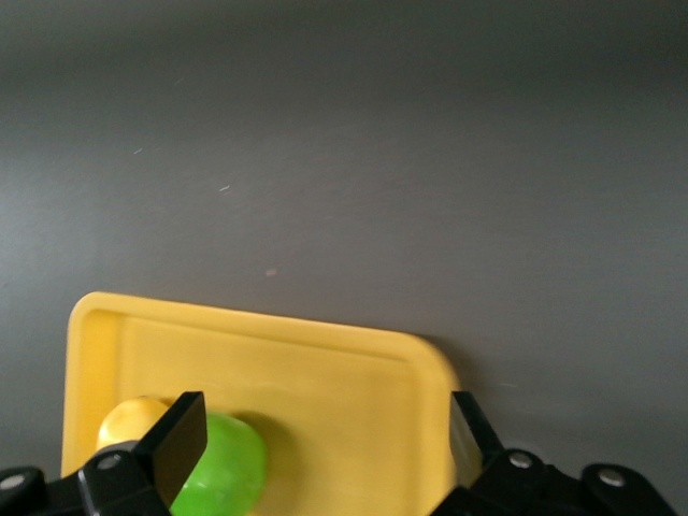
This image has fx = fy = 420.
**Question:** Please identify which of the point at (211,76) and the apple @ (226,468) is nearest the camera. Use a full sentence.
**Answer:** Of the point at (211,76) and the apple @ (226,468), the shallower in depth is the apple @ (226,468).

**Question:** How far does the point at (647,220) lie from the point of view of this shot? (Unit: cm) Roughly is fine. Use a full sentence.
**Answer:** The camera sees the point at (647,220) at a depth of 23 cm.

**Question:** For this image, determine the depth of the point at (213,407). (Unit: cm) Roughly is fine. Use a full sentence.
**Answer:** From where the picture was taken, the point at (213,407) is about 33 cm away.

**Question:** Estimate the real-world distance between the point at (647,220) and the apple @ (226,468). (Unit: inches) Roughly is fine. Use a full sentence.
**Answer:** A straight line from the point at (647,220) to the apple @ (226,468) would be 11 in long.

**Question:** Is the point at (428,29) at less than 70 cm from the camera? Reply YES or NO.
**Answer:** YES

